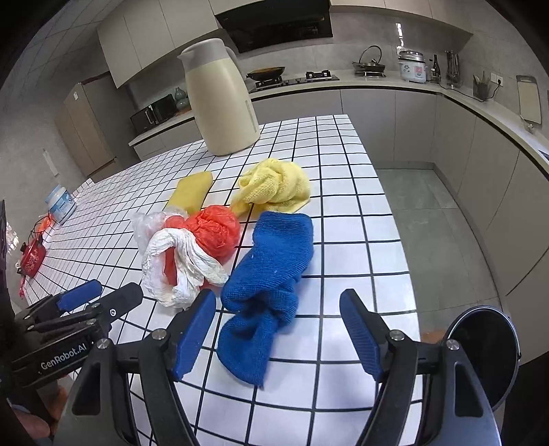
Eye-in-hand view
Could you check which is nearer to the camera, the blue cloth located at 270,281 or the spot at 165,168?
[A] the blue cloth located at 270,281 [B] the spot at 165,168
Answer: [A]
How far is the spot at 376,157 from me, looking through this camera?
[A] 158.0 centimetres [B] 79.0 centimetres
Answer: [A]
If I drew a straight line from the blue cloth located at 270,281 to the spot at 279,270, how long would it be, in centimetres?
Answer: 1.1 centimetres
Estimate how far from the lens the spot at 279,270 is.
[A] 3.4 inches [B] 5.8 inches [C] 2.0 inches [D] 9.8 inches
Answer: [B]
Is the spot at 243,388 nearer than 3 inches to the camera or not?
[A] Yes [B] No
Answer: [B]
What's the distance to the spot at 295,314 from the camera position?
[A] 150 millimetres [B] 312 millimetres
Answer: [A]
